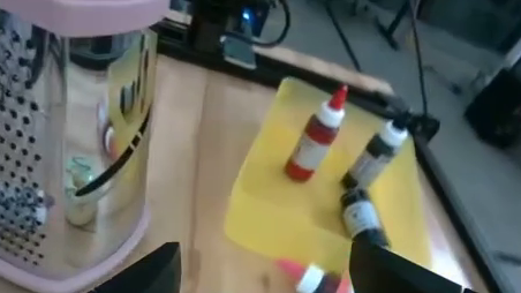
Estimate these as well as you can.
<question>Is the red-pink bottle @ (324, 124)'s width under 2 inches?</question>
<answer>yes</answer>
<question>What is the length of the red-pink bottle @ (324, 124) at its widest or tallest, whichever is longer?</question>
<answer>I make the red-pink bottle @ (324, 124) about 4.8 inches.</answer>
